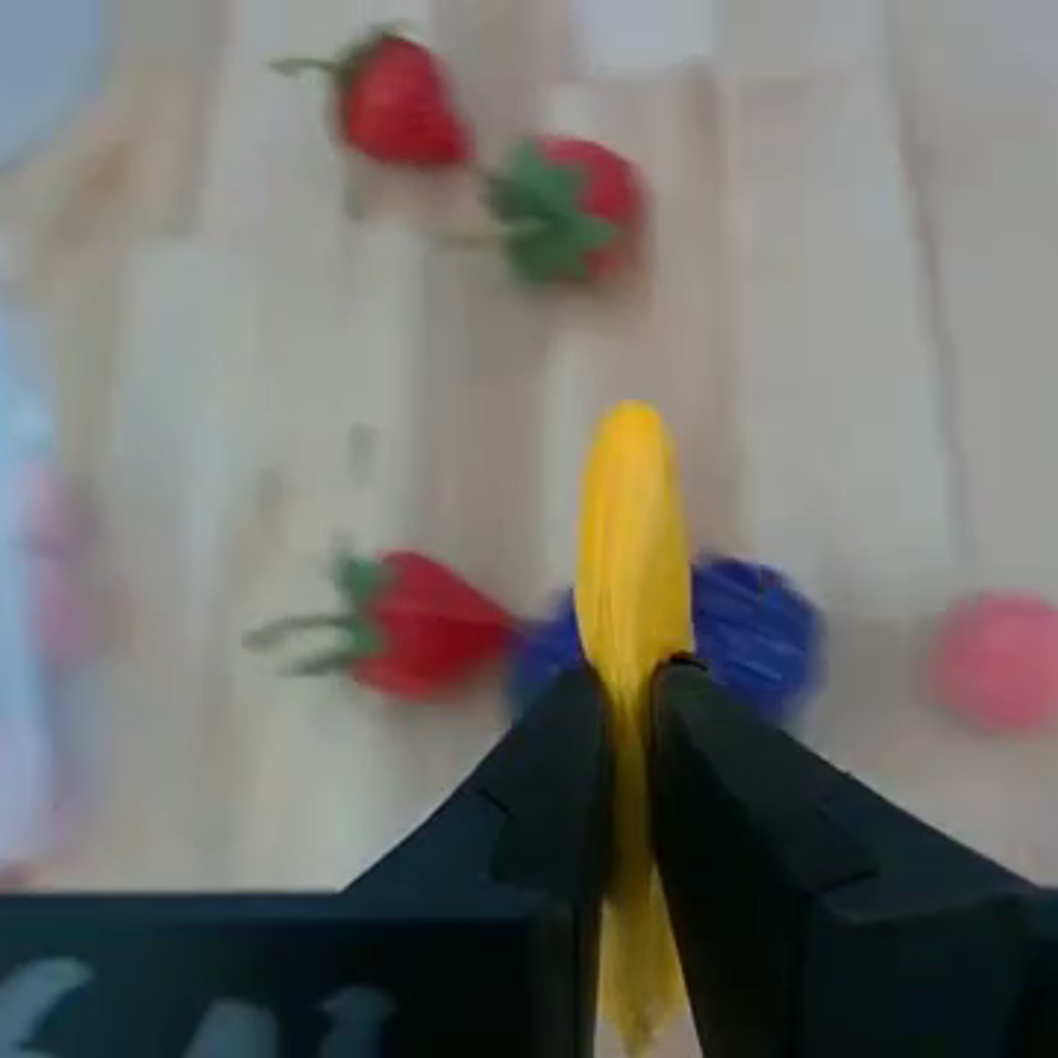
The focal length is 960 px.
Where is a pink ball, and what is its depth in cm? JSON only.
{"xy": [1009, 671], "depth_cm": 17.2}
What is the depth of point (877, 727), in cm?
19.2
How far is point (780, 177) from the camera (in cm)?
23.7
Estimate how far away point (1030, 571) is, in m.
0.19
